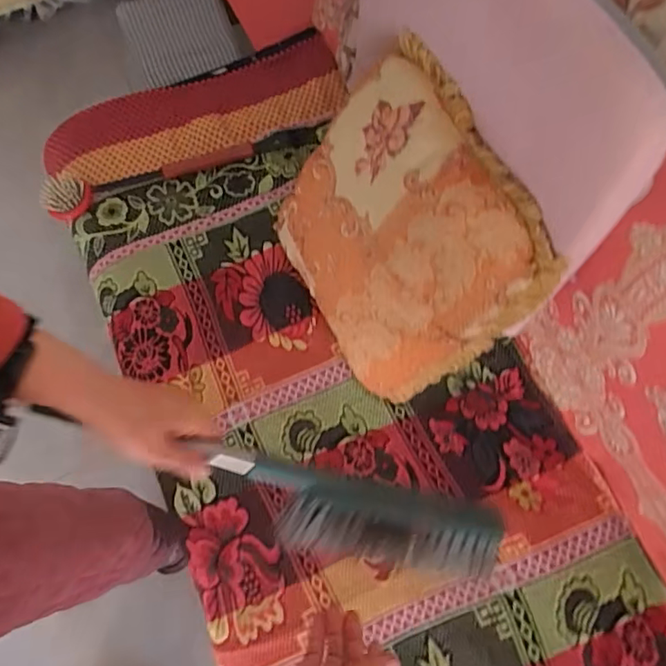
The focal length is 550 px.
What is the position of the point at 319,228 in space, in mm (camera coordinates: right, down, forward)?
(-18, -144, 755)

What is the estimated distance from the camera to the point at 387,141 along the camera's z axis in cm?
64.0

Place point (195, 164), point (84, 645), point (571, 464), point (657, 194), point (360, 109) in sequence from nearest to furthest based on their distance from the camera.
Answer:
point (657, 194) → point (360, 109) → point (571, 464) → point (195, 164) → point (84, 645)

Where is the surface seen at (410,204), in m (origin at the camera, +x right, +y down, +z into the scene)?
(0.088, -0.146, 0.623)

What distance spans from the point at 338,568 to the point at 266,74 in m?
0.844

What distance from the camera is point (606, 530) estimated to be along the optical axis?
0.720 metres

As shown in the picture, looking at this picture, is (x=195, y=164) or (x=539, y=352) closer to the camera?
(x=539, y=352)

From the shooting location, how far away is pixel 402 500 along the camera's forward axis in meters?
0.491

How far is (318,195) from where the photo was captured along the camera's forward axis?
0.751m

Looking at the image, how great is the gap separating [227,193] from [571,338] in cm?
57.7

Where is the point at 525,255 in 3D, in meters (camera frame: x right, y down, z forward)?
(0.197, -0.080, 0.563)

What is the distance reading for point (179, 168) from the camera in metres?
0.925

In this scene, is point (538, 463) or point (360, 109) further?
point (538, 463)

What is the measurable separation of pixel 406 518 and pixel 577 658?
37.7cm

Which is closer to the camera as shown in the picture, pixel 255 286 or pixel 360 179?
pixel 360 179

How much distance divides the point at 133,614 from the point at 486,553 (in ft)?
2.824

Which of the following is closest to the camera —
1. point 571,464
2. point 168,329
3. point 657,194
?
point 657,194

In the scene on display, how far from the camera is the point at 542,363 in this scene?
75.5 cm

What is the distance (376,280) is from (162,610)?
2.769 feet

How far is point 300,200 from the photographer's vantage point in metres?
0.782

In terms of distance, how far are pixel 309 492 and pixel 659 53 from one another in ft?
1.515

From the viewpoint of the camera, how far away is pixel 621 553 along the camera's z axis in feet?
2.333

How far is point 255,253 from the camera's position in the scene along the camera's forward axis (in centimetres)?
87.9
